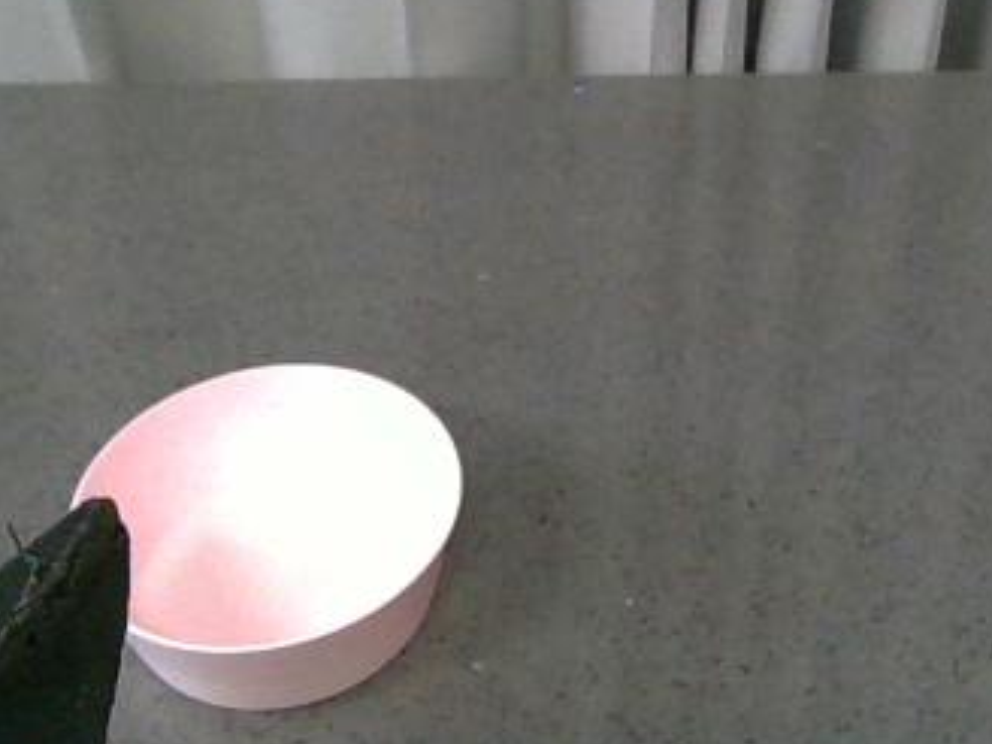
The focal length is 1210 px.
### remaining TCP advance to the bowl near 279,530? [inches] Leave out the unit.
9.3

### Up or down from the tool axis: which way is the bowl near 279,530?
down

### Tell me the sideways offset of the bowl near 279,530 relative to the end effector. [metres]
0.094 to the left

